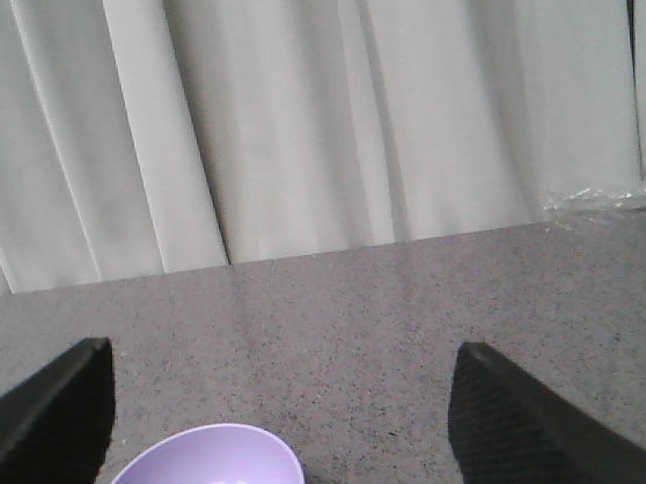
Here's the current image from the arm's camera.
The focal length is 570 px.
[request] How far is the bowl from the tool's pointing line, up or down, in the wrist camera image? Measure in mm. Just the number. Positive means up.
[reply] -237
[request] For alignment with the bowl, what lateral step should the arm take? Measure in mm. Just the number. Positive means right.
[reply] -42
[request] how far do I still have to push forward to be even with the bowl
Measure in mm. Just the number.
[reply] 221
